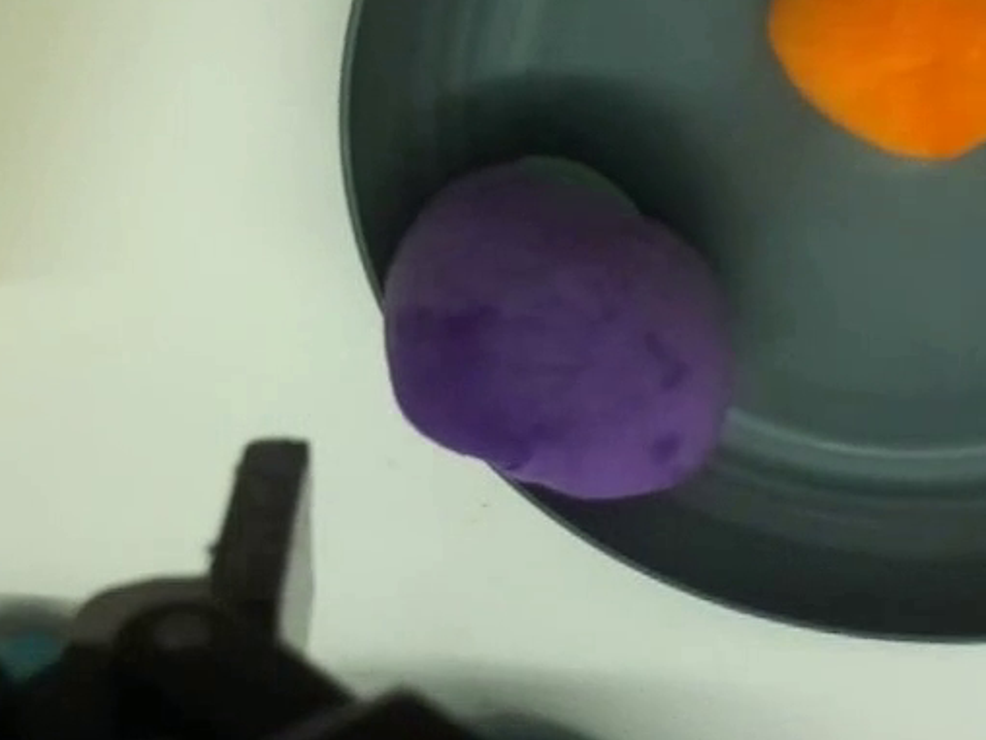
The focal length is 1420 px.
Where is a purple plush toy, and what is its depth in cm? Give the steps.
Pixel: (552, 298)
Edges: (399, 253), (726, 406)
Span in pixels = sqrt((726 - 399)^2 + (406 - 253)^2) = 361 px
True span ≈ 7.9 cm
Distance = focal length * true span / span in pixels = 1420 * 7.9 / 361 = 31.1 cm
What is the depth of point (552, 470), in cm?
30.9
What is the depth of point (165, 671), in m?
0.111
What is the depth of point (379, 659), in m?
0.457
